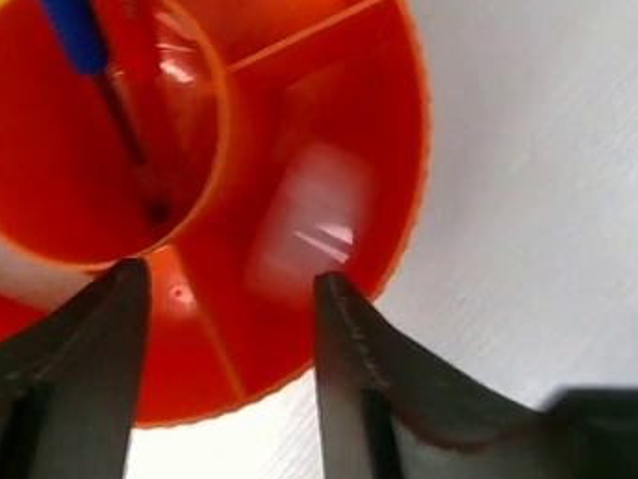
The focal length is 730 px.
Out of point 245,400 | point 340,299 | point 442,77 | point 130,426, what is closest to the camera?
point 340,299

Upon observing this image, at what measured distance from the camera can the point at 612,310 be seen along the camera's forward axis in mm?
269

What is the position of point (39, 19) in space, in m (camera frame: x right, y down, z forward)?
(-0.061, -0.048, 0.153)

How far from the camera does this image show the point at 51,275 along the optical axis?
0.688 ft

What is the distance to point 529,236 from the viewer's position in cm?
26.7

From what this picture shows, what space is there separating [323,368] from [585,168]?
6.45 inches

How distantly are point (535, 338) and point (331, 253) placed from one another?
11.0 cm

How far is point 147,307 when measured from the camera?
15.9cm

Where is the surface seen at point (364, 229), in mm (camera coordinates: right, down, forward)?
(12, -3, 194)

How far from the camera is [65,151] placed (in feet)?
0.596

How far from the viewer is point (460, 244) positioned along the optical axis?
267 mm

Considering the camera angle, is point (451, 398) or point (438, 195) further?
point (438, 195)

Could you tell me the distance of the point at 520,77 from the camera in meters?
0.261

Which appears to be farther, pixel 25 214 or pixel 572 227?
pixel 572 227

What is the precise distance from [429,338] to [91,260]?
0.481 feet

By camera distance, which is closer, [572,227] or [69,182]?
[69,182]

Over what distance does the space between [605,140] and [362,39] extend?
117mm

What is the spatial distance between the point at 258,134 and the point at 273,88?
0.054 feet

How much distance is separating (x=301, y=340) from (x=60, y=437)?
0.098 metres

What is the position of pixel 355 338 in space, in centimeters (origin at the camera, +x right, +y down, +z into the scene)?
(0.5, 1.4, 10.3)

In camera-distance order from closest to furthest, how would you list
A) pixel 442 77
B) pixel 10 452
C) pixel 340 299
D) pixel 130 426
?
pixel 10 452 < pixel 340 299 < pixel 130 426 < pixel 442 77

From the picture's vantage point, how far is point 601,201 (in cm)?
26.5

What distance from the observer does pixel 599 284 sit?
0.880 ft
